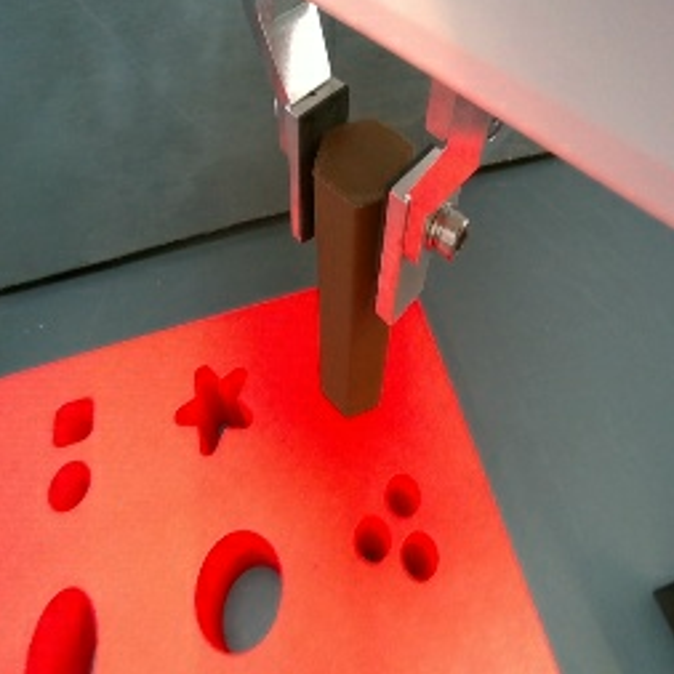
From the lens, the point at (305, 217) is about fourteen centimetres away.
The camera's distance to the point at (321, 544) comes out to eighteen centimetres.
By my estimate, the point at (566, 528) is twenty-three centimetres from the camera.
